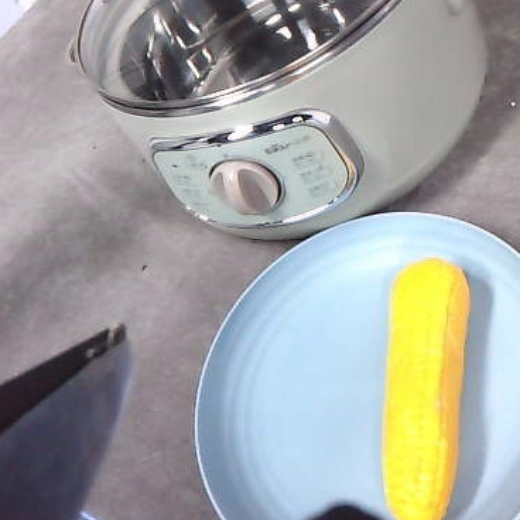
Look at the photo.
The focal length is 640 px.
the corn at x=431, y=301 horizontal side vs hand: Right
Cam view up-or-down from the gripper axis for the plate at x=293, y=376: Down
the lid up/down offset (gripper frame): Up 3 cm
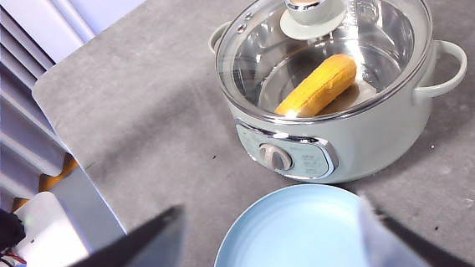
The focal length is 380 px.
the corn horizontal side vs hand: Right
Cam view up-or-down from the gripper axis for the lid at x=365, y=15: Up
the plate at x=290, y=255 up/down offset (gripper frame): Down 20 cm
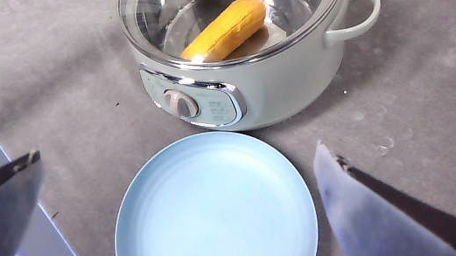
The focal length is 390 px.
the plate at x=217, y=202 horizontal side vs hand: Right
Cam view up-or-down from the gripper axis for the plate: Down
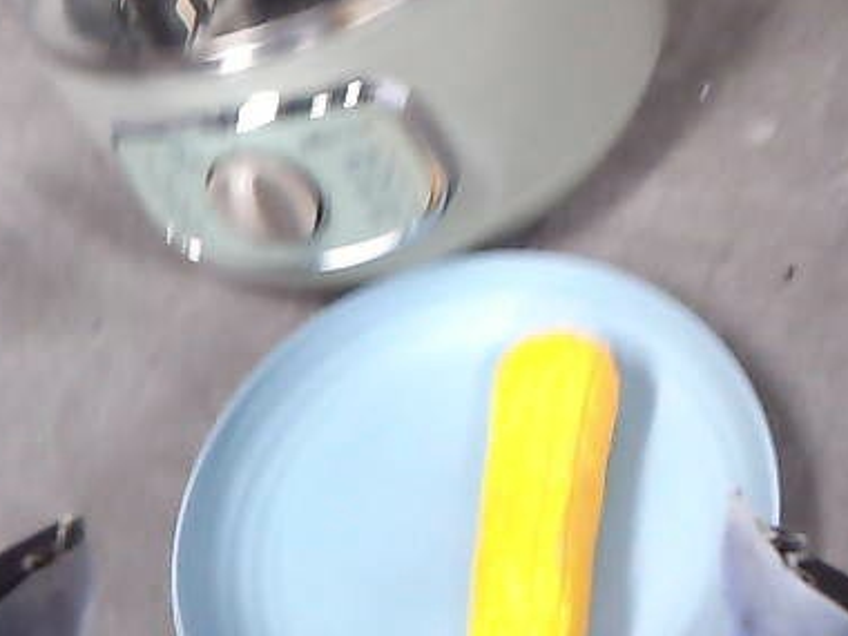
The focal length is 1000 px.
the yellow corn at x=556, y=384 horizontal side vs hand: Right
